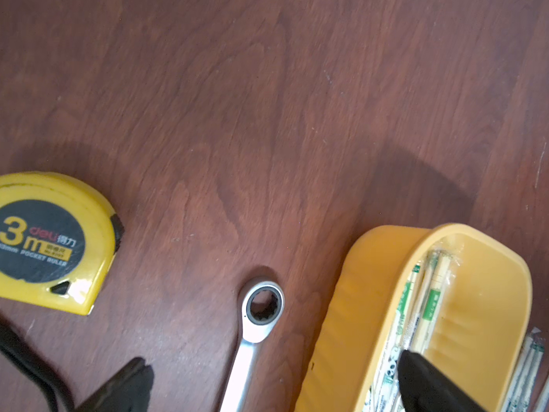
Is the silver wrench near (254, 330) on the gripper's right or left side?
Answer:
Left.
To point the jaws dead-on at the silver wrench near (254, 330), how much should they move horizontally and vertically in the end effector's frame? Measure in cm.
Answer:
Left 1.7 cm and down 6.0 cm.
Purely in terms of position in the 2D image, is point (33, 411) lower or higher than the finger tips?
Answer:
Lower.
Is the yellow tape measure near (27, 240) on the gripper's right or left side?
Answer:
Left.
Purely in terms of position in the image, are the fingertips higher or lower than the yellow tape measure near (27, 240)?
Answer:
Lower.
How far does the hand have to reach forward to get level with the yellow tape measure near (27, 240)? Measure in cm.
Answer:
About 3.1 cm.
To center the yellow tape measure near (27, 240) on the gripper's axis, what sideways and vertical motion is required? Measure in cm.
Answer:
Left 10.7 cm and up 2.7 cm.
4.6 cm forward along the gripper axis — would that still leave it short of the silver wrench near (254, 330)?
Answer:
Yes.
